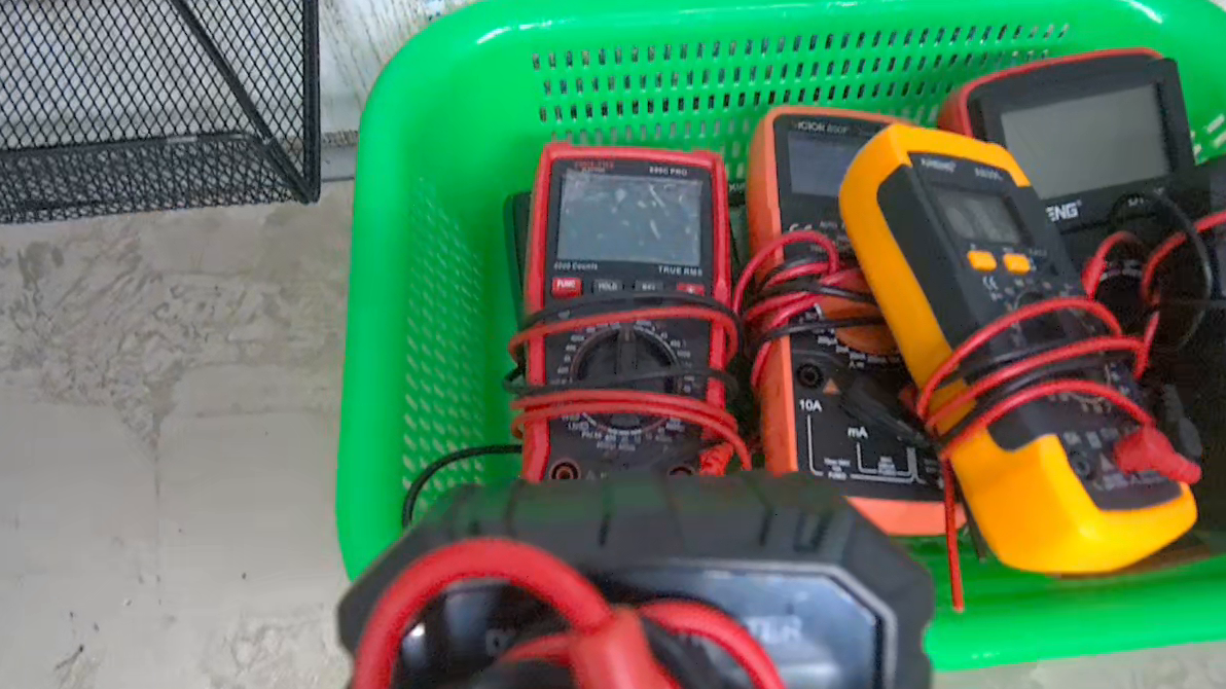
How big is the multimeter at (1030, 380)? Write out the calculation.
Actual span ≈ 13.9 cm
Opposite edges: (907, 125), (1120, 567)
Span in the image = √((1120 − 907)² + (567 − 125)²) = 491 px
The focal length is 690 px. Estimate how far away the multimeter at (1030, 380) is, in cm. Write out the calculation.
Depth = focal length × actual span / span in the image = 690 × 13.9 / 491 = 19.5 cm
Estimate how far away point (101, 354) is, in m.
0.33
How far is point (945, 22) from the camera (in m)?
0.29
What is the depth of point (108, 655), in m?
0.29
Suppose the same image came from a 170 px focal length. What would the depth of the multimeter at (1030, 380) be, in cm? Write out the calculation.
Depth = focal length × actual span / span in the image = 170 × 13.9 / 491 = 4.8 cm
